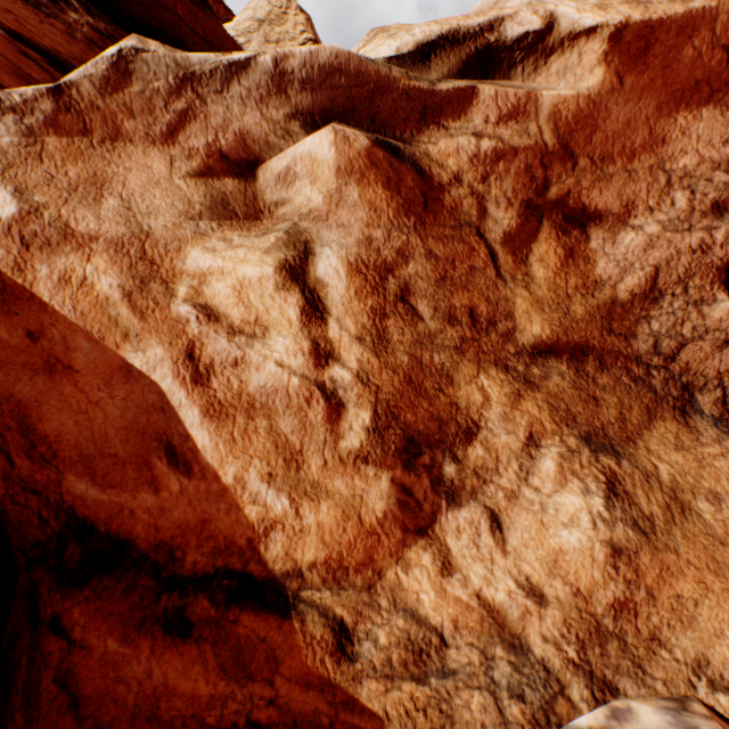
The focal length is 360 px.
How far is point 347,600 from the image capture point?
3893mm

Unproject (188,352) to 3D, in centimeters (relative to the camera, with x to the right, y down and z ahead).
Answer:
(-191, -13, 395)

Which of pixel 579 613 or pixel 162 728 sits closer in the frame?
pixel 162 728

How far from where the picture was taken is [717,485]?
4.79 m

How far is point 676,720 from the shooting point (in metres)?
3.69

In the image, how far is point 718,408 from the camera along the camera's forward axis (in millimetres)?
5156

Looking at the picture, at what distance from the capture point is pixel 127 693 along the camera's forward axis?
3191 millimetres

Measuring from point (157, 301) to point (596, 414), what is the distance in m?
5.50

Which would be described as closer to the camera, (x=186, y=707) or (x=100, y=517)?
(x=186, y=707)

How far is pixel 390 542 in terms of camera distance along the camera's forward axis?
161 inches

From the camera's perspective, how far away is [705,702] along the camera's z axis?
4.07 meters

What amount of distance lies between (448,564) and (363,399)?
214cm

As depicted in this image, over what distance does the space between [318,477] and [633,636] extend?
4027 mm

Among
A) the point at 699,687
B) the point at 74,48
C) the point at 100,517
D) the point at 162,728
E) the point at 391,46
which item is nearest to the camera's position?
the point at 162,728

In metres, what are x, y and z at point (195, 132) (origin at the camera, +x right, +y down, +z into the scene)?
(-2.12, -2.91, 4.58)

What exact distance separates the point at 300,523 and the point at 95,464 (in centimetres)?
218

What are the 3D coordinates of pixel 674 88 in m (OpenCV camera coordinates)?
(3.69, -3.28, 4.33)

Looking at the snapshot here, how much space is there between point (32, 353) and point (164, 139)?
9.85ft

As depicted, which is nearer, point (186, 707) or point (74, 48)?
point (186, 707)

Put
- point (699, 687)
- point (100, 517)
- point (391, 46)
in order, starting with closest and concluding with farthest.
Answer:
point (100, 517)
point (699, 687)
point (391, 46)

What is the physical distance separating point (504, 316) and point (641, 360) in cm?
216

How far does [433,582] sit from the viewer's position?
13.5 ft

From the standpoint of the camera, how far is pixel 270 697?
134 inches
